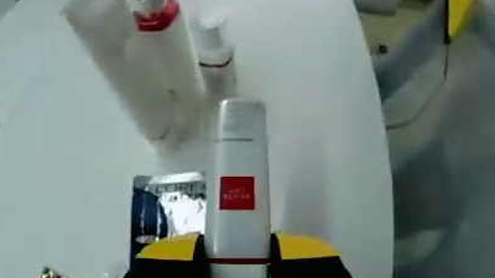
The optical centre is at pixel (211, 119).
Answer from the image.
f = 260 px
### xyz of the small red square label relative to the camera, in cm, axes x right, y down, z forward.
(0.4, 2.9, 11.3)

### Estimate the camera-relative 3D coordinates of the small white bottle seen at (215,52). Units: cm. Axes: x right, y down, z forward.
(-1.1, -5.9, 21.4)

